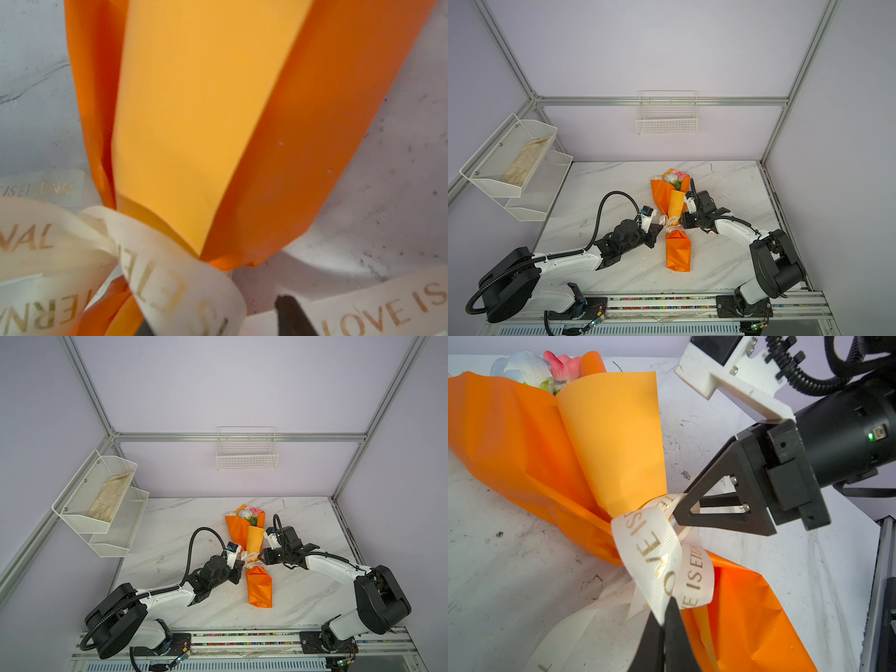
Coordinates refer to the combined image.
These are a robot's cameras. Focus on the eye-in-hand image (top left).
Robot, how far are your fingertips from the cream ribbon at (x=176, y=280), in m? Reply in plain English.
The distance separating the cream ribbon at (x=176, y=280) from the fingertips is 0.023 m.
